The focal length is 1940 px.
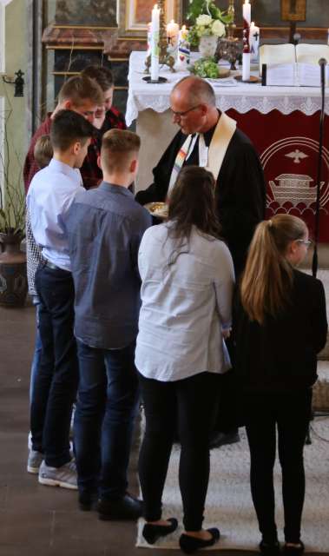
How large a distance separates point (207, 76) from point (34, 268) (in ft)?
14.8

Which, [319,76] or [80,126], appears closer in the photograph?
[80,126]

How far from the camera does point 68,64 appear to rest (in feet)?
55.0

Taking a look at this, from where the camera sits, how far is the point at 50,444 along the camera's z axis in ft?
29.1

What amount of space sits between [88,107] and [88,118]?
6 cm

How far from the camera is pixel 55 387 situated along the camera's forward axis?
877 centimetres

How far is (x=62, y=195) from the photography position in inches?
329

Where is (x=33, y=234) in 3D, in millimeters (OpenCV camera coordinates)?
(-589, -193, 8717)

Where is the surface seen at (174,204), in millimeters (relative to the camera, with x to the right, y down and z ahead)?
(39, -278, 7348)

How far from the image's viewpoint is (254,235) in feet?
23.6

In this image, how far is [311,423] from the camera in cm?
1019

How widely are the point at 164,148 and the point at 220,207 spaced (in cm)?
362

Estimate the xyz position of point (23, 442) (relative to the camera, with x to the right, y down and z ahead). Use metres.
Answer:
(-0.71, 0.83, 9.84)

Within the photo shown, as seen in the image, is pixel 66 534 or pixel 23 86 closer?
pixel 66 534

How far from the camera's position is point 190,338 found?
7319 millimetres

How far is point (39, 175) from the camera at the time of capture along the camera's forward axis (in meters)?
8.59

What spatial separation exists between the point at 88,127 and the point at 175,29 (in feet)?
19.0

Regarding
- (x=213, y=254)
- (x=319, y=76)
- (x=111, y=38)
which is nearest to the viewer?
(x=213, y=254)

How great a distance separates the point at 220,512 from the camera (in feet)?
27.9

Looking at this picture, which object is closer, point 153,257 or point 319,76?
point 153,257

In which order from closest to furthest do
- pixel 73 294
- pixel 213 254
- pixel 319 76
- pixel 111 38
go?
1. pixel 213 254
2. pixel 73 294
3. pixel 319 76
4. pixel 111 38

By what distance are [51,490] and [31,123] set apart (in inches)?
350

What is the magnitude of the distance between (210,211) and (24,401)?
148 inches
